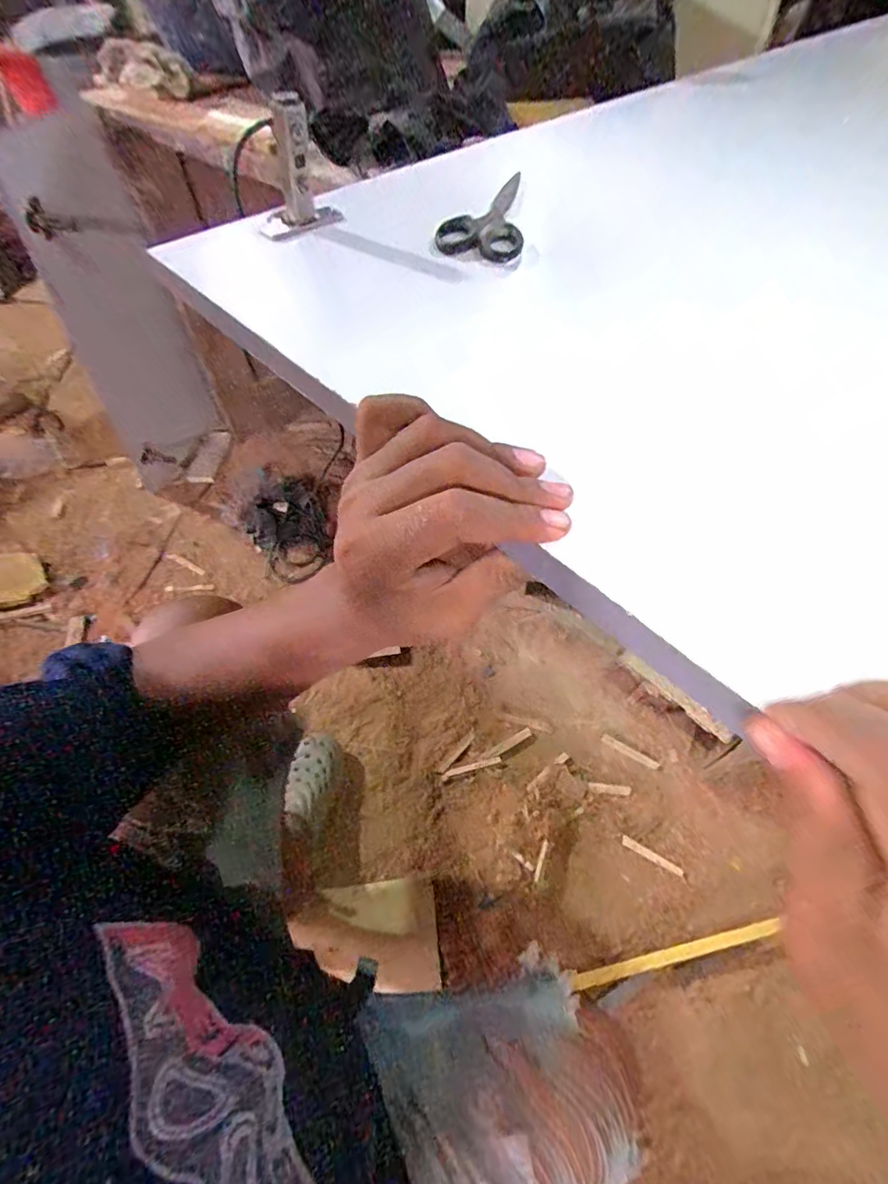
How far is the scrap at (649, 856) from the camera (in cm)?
82.7
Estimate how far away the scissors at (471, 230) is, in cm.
38.0
